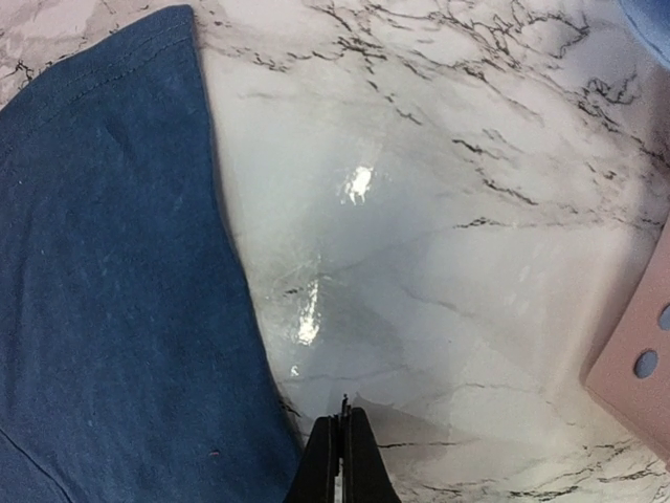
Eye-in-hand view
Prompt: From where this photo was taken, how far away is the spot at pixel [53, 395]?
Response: That's 4.1 inches.

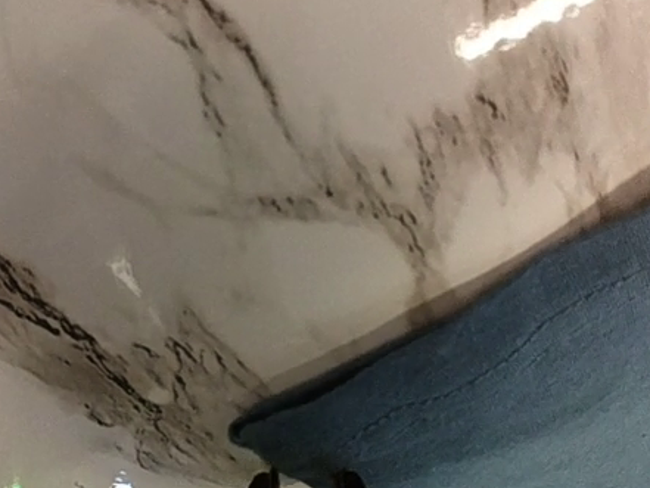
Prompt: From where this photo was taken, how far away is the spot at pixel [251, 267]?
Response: That's 2.8 inches.

